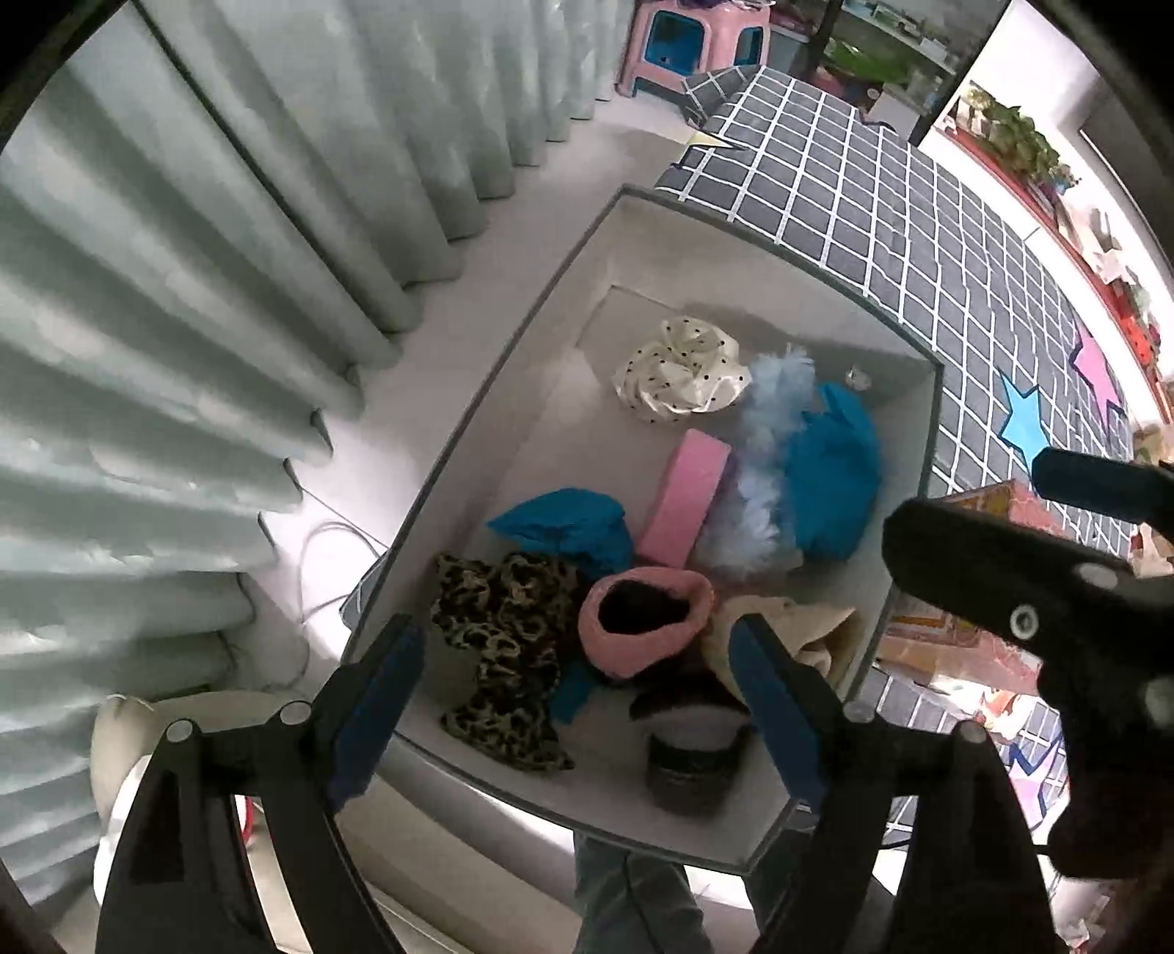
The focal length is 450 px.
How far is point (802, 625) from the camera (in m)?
0.18
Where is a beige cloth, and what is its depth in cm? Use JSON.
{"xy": [815, 630], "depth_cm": 17.0}
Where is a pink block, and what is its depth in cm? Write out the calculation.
Pixel: (686, 495)
Endpoints: (657, 489), (707, 510)
Size in the image = sqrt((707 - 657)**2 + (510 - 489)**2) = 54 px
Real size ~ 2.8 cm
Depth = focal length * real size / size in the image = 450 * 2.8 / 54 = 23.3 cm
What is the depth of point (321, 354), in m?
0.71
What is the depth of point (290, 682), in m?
0.77
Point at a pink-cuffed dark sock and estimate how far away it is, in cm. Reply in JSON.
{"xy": [646, 621], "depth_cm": 19.7}
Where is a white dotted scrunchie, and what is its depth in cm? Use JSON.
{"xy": [678, 370], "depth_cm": 21.7}
